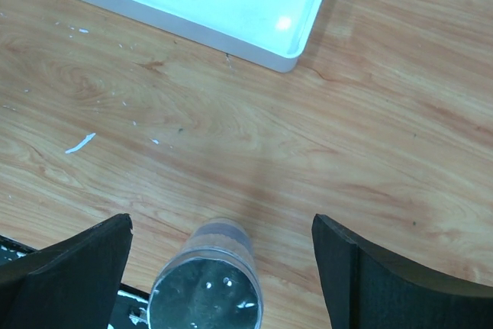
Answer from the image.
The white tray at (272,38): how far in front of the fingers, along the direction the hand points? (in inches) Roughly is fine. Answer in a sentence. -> Looking down the gripper's axis, the fingertips are behind the white tray at (272,38) by 8 inches.
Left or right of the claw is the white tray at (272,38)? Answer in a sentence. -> With the gripper as reference, the white tray at (272,38) sits to the right.
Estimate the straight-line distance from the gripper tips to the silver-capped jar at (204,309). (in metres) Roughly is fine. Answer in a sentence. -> From the fingertips, the distance to the silver-capped jar at (204,309) comes to 0.04 metres.
